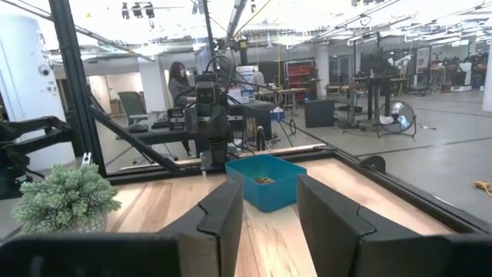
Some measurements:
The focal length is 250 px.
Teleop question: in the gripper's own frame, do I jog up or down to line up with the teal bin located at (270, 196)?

down

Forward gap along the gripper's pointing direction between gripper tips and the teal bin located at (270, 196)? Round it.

0.34m

